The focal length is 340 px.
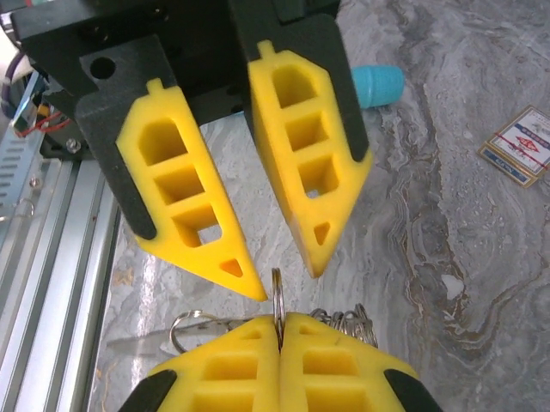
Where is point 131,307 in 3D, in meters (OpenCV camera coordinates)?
(-0.118, 0.083, 0.272)

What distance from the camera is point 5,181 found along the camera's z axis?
0.328m

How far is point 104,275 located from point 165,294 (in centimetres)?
5.8

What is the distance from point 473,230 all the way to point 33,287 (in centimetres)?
39.3

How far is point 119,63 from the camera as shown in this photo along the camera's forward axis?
0.280ft

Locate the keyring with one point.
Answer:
[277,287]

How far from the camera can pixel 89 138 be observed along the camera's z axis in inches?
3.24

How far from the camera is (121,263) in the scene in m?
0.290

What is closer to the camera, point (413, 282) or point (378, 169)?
point (413, 282)

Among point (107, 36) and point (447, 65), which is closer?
point (107, 36)

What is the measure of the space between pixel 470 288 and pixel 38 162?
1.406 ft

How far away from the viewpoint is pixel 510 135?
0.345 meters

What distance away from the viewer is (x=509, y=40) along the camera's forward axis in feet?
1.480

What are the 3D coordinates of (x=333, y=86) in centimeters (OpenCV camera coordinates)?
(1.5, -3.2, 8.9)

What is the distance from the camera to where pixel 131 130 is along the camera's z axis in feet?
0.273

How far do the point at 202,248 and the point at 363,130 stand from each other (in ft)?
0.177

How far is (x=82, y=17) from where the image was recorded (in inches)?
3.15

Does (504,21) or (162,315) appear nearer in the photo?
(162,315)
